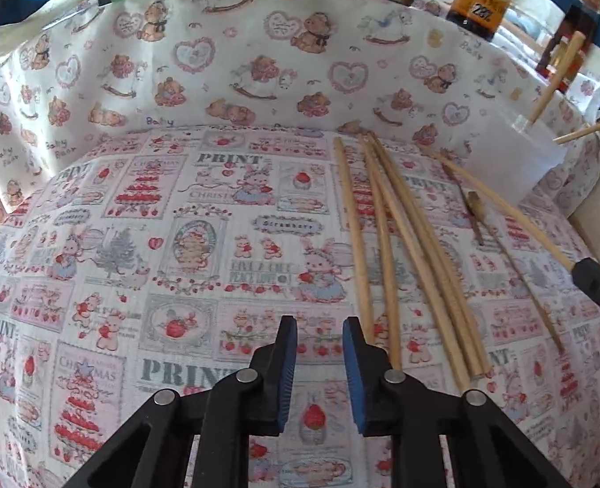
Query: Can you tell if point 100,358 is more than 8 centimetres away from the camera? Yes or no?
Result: yes
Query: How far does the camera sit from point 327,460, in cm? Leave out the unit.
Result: 9.7
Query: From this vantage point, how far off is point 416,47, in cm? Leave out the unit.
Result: 17.8
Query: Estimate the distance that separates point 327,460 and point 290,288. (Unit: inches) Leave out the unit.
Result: 3.7
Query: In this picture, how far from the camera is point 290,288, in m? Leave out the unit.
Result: 0.151
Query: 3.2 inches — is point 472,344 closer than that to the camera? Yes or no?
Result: no
